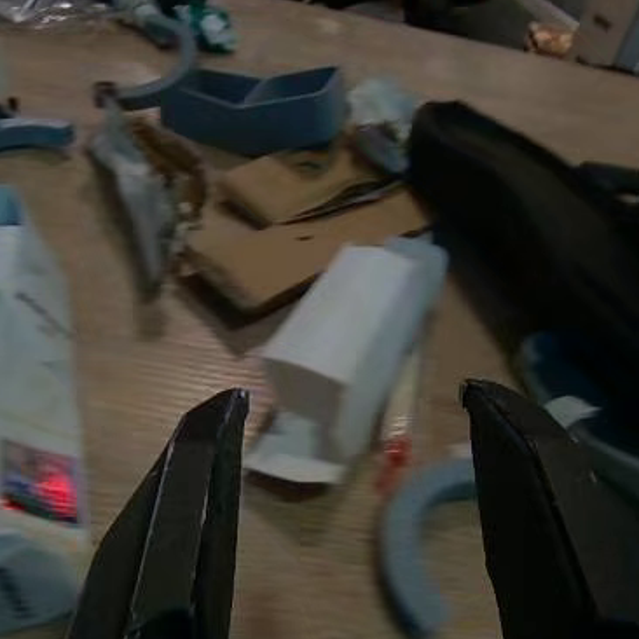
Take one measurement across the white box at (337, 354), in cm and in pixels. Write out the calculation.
Real size ≈ 4.4 cm
Edge pixels: (281, 328), (393, 381)
Size in pixels = √((393 − 281)² + (381 − 328)²) = 124 px
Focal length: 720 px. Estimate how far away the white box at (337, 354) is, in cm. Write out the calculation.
Distance from the camera = focal length × real size / size in pixels = 720 × 4.4 / 124 = 25.5 cm
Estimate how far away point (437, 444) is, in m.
0.24
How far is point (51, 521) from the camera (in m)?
0.18
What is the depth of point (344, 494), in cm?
21.7
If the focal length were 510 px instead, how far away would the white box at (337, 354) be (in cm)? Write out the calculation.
Distance from the camera = focal length × real size / size in pixels = 510 × 4.4 / 124 = 18.1 cm
